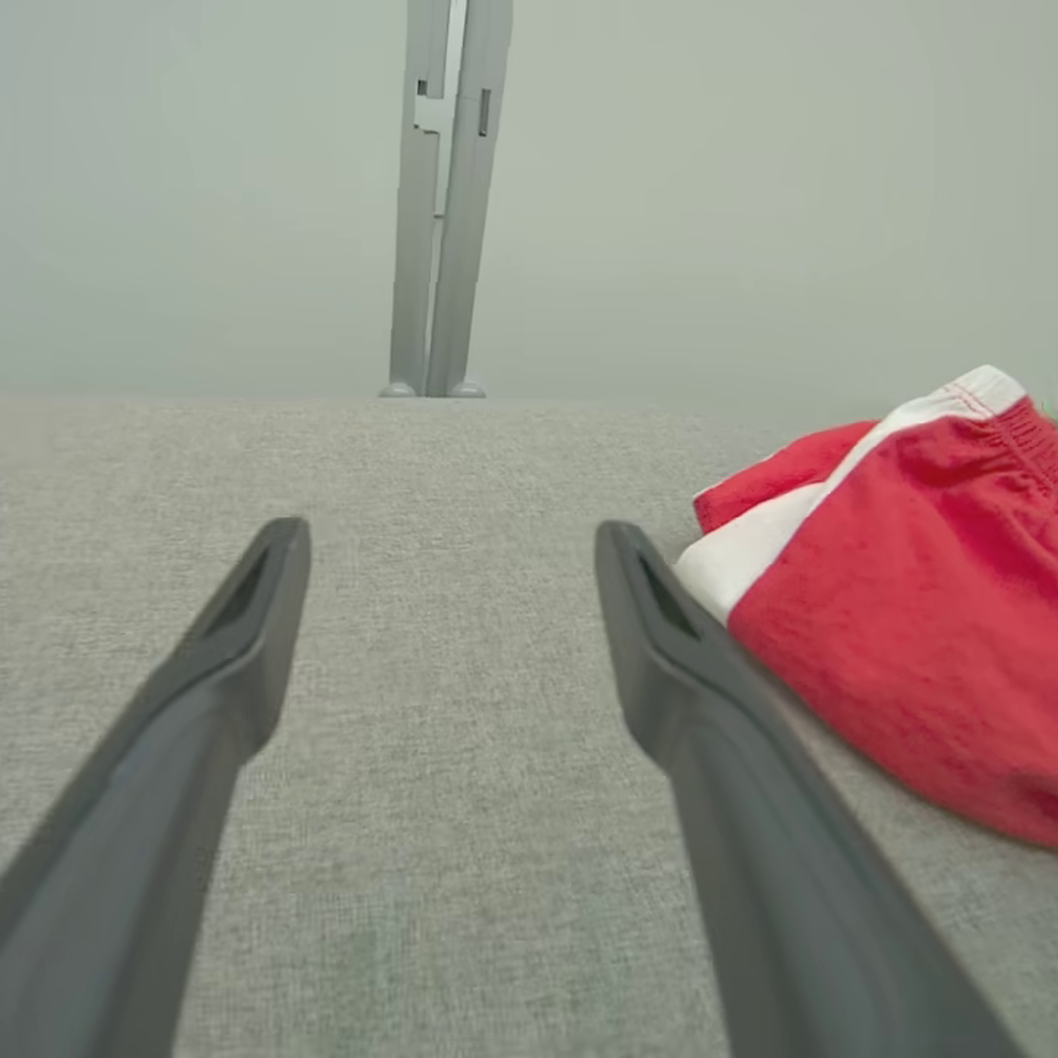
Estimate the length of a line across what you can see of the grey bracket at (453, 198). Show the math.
Physical size ~ 7.9 cm
Endpoints: (398, 194), (487, 201)
Size in the image = sqrt((487 - 398)**2 + (201 - 194)**2) = 89 px
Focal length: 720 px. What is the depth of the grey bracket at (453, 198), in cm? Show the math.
Distance = focal length * physical size / size in the image = 720 * 7.9 / 89 = 63.9 cm
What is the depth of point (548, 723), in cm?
20.5
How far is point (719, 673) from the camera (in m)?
0.081
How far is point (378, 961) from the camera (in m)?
0.152
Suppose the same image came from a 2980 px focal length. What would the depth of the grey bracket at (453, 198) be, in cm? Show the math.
Distance = focal length * physical size / size in the image = 2980 * 7.9 / 89 = 264.5 cm
